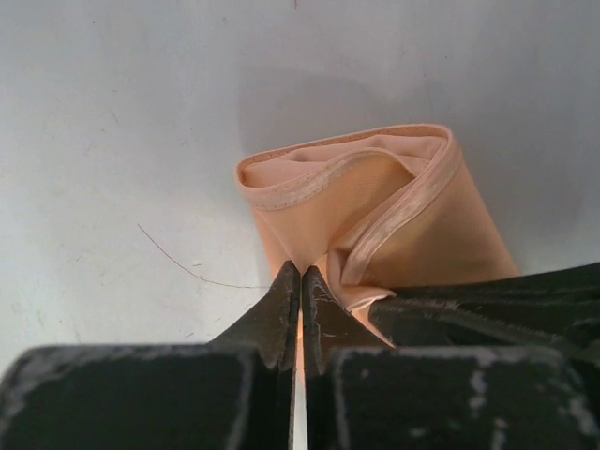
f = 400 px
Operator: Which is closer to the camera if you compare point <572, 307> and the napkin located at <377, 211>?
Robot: Point <572, 307>.
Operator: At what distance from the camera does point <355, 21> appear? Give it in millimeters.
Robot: Approx. 129 millimeters.
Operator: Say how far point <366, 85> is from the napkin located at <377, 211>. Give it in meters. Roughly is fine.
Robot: Approx. 0.04 meters.
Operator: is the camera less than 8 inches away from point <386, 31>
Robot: Yes.
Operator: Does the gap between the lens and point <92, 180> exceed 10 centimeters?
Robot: Yes.
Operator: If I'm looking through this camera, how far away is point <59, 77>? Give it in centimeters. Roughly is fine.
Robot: Approx. 15 centimeters.
